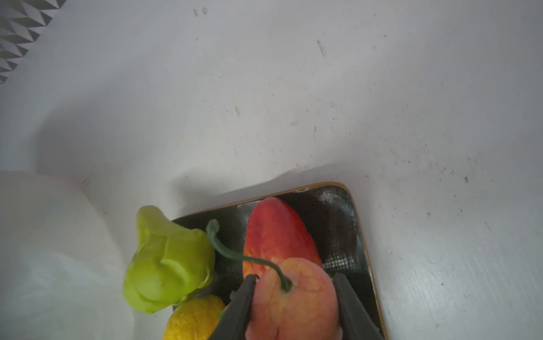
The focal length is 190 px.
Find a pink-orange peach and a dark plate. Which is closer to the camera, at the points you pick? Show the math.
Pink-orange peach: at (297, 314), depth ~ 7.0 cm
Dark plate: at (323, 204), depth ~ 14.5 cm
Depths: 7.0 < 14.5
Closer to the camera: pink-orange peach
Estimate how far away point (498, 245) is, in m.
0.122
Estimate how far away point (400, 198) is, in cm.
14.1
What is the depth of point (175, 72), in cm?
21.9
